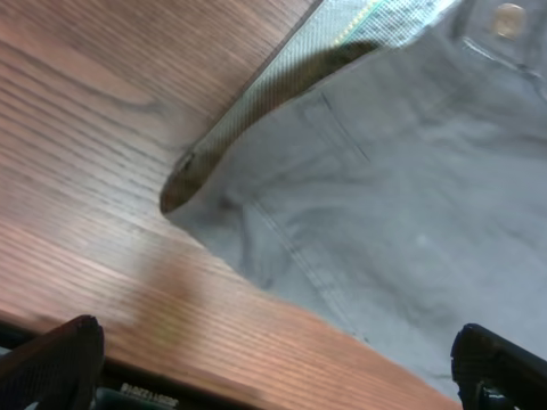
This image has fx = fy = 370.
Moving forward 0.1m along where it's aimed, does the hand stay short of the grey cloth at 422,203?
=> Yes.
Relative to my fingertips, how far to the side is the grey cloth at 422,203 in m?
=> Something like 0.095m right.
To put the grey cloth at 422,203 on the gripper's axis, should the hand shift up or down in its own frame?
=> Move the gripper down.
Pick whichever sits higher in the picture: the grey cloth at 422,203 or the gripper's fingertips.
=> The grey cloth at 422,203 is higher in the picture.
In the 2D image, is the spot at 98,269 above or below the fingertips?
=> The spot at 98,269 appears above the fingertips in the 2D image.
